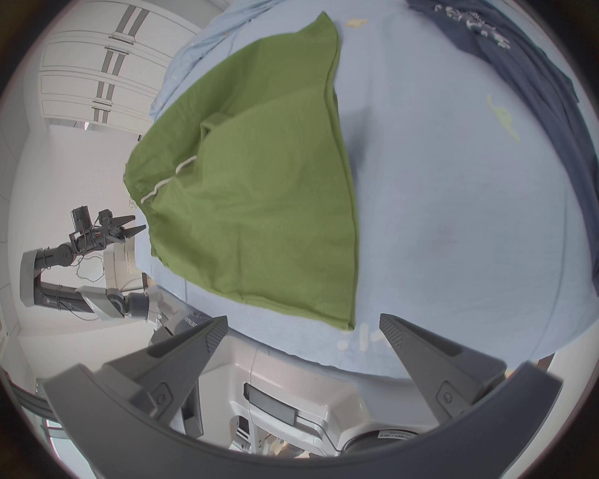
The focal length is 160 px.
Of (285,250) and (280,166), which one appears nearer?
(280,166)

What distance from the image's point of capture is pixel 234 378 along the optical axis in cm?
18.1

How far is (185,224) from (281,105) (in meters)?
0.282

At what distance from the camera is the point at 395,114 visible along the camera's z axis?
10.7 cm

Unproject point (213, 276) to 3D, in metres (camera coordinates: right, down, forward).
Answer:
(-0.117, 0.049, 0.205)

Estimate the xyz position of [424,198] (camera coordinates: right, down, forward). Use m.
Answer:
(0.095, -0.032, 0.102)

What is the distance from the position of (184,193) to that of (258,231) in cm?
15.1

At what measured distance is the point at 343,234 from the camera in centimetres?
11.8

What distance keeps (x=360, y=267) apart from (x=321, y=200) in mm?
62

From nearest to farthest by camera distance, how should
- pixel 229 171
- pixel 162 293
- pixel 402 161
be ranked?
1. pixel 402 161
2. pixel 229 171
3. pixel 162 293

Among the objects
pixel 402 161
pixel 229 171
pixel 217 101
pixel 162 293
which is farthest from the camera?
pixel 162 293

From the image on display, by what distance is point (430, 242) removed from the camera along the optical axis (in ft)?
0.327

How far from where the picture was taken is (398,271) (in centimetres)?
11.2

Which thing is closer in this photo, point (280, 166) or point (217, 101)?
point (280, 166)

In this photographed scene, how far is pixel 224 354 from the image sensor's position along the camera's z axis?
0.198 m

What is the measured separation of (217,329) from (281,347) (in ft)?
0.399

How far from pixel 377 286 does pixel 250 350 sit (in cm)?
18.8

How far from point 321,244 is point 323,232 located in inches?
0.43

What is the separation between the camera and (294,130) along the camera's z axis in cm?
9.7

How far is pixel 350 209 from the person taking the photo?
10.7 centimetres

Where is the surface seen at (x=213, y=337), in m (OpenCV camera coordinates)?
(-0.045, 0.051, 0.071)

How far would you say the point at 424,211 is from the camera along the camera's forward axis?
10.2cm
